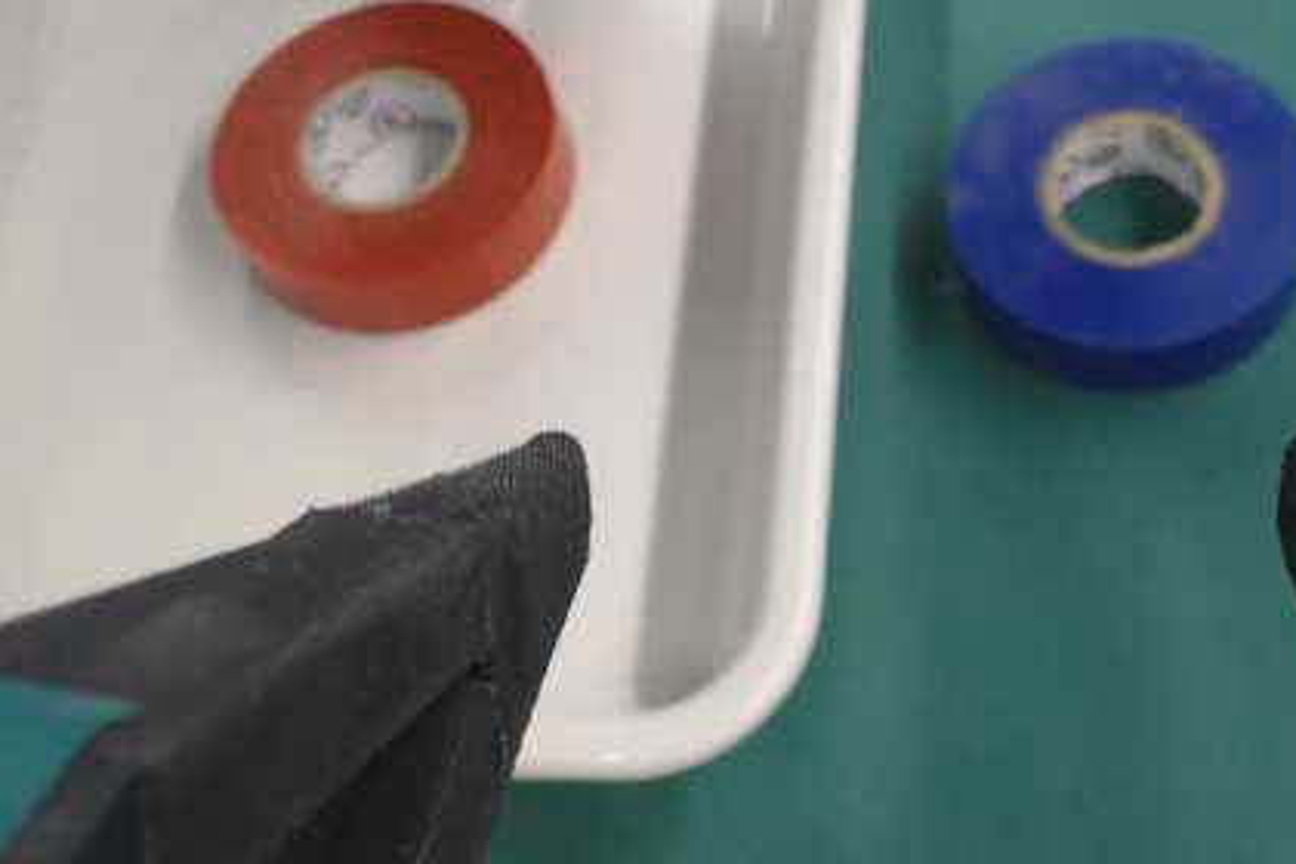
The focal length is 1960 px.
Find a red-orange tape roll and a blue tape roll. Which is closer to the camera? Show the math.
Red-orange tape roll: at (390, 174), depth ≈ 43.1 cm
Blue tape roll: at (1109, 319), depth ≈ 38.6 cm
Depths: 38.6 < 43.1
Closer to the camera: blue tape roll
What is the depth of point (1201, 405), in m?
0.395
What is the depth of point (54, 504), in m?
0.408
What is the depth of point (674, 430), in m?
0.403
